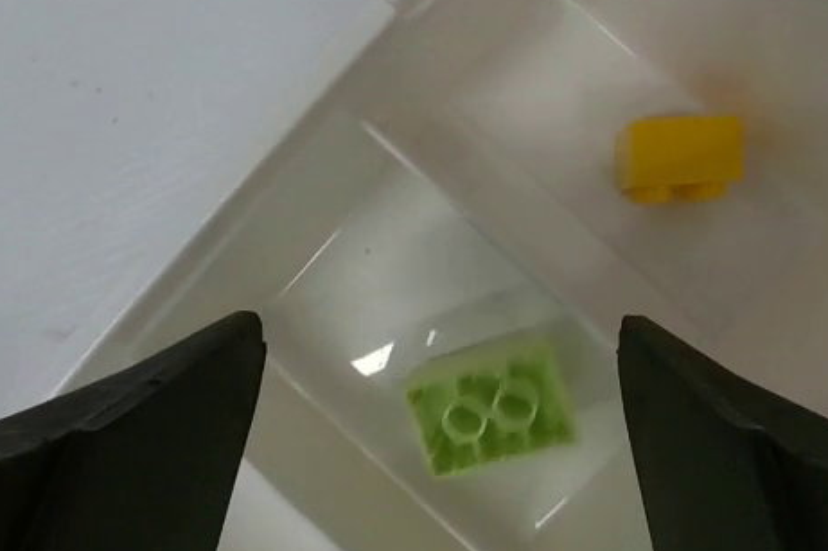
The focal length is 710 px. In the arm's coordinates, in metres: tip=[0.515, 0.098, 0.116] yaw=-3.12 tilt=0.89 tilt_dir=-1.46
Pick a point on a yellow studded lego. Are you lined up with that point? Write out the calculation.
Yellow studded lego: at (687, 157)
Spot straight below the gripper: (479, 302)
Gap right in the image ≈ 0.063 m
Gap up in the image ≈ 0.045 m
Image right, in the arm's axes = (cos(yaw), sin(yaw)) = (cos(-3.12), sin(-3.12)) = (-1.000, -0.022)
Image up, in the arm's axes = (-sin(yaw), cos(yaw)) = (0.022, -1.000)
Move = gap right × image right + gap up × image up = 0.063 × (-1.000, -0.022) + 0.045 × (0.022, -1.000) = (-0.062, -0.046) m
New position = tip + move = (0.515, 0.098) + (-0.062, -0.046) = (0.453, 0.052) m
Distance to move = √((-0.062)² + (-0.046)²) = 0.077 m
Lined up (within 0.02 m)? 0.077 ≥ 0.02, so no
